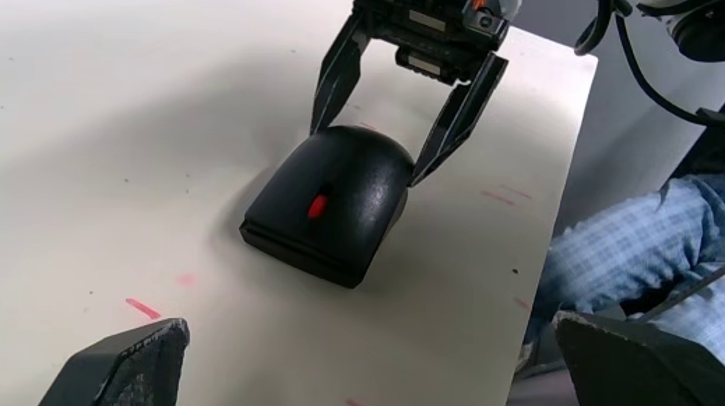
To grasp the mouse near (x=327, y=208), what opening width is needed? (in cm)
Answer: 5.8
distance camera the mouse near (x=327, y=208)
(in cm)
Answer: 23.8
